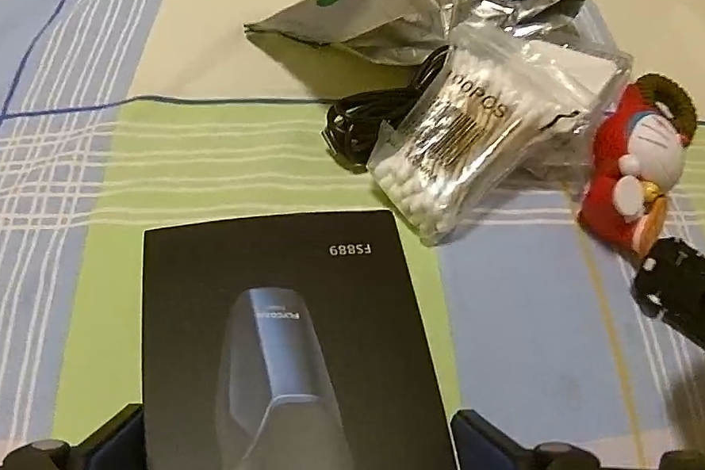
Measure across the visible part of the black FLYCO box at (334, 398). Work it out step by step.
True size: about 7.4 cm
Edges: (145, 406), (439, 395)
Size in the image = sqrt((439 - 145)^2 + (406 - 395)^2) = 294 px
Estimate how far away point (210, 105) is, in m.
0.281
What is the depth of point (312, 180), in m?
0.258
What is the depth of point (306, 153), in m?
0.266
